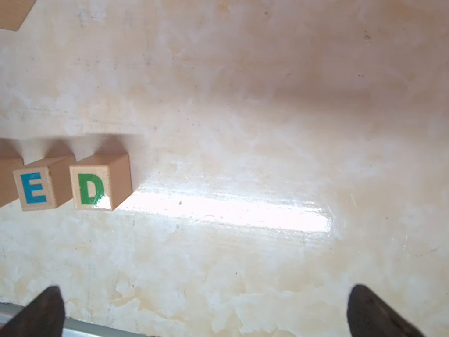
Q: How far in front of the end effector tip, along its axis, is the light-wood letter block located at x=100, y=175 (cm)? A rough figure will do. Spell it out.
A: ten centimetres
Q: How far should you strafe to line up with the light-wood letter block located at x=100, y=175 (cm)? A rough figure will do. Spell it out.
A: left seven centimetres
